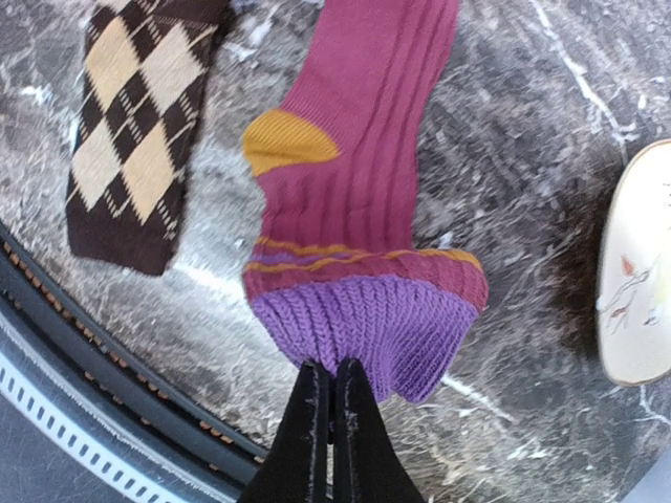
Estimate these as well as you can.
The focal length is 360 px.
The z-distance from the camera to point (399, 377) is 98mm.
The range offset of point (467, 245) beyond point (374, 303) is 109mm.
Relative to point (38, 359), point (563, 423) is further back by 42mm.
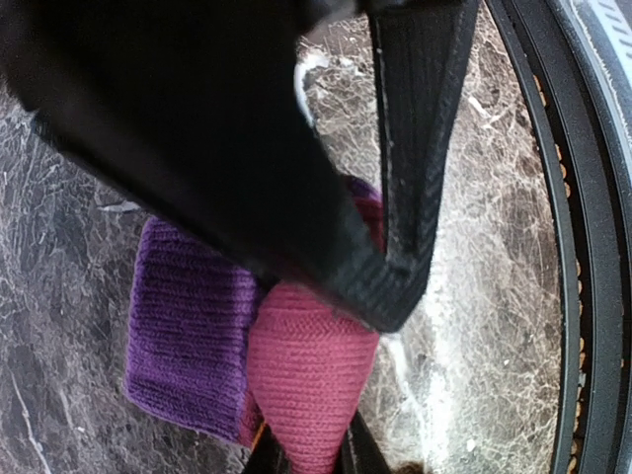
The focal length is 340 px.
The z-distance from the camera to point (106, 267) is 115mm.
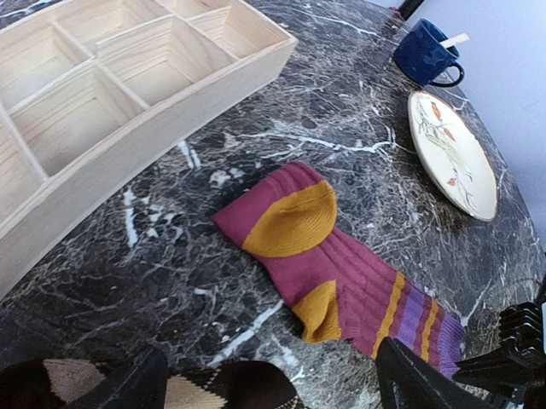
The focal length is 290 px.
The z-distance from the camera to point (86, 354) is 133mm.
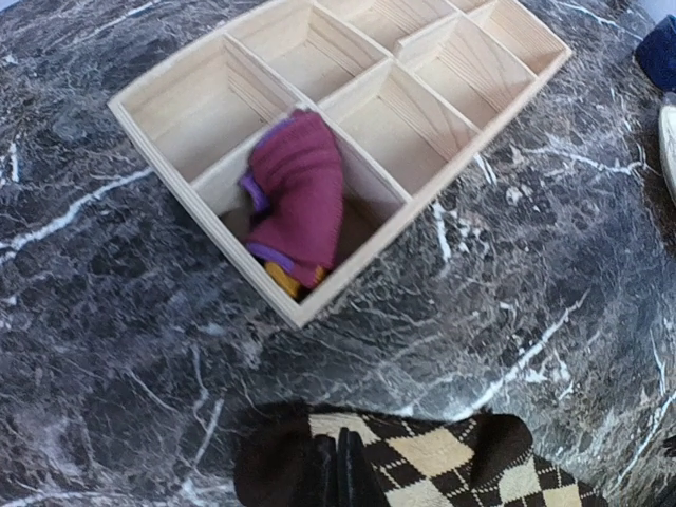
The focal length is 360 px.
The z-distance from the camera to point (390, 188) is 172mm.
